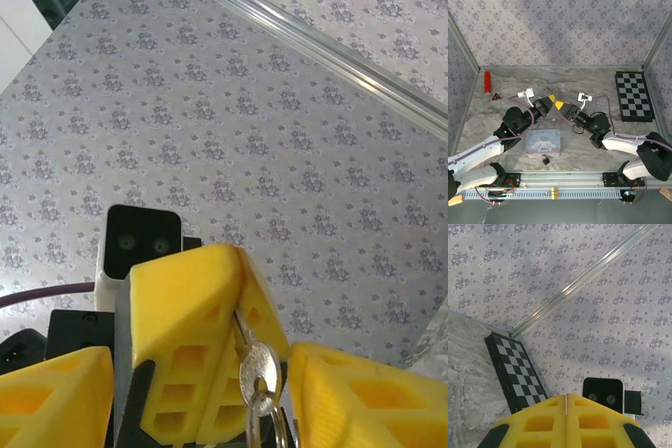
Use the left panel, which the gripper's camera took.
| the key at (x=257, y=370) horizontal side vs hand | right |
